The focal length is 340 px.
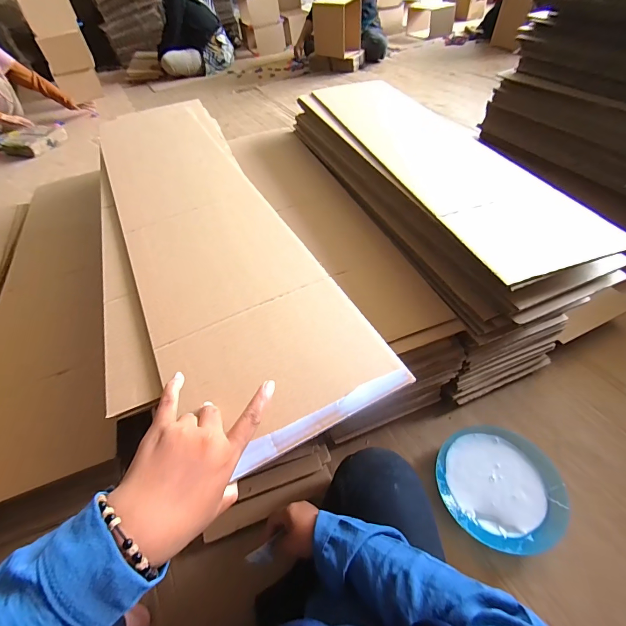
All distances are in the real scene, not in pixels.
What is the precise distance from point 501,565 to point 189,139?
1.108m

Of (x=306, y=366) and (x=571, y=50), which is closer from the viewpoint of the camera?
(x=306, y=366)

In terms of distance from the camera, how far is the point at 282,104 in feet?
8.012

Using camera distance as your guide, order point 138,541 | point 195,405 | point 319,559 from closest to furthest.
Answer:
point 138,541 → point 195,405 → point 319,559

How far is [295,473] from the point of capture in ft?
2.234

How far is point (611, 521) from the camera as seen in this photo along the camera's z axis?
0.622 meters

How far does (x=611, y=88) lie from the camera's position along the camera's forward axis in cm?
124.8

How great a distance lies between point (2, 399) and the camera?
61.4cm

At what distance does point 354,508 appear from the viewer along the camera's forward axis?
53.1cm

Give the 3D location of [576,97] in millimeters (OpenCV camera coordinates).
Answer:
(1033, -845, 1328)

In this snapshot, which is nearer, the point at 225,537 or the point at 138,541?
the point at 138,541

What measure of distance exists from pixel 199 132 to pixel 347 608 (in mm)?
989

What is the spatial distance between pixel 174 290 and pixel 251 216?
205 mm

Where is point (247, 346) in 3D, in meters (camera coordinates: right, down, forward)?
(-0.083, 0.043, 0.428)

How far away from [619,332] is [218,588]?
110.2cm

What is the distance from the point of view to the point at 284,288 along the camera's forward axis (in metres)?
0.488

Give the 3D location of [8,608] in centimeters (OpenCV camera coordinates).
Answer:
(-17.9, 17.4, 20.0)

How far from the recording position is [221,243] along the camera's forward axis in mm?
564

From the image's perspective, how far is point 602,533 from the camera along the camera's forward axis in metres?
0.612

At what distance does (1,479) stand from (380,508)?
2.022 feet

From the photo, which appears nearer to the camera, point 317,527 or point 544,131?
point 317,527

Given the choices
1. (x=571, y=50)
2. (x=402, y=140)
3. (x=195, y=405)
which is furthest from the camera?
(x=571, y=50)

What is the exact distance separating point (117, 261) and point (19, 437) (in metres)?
0.360
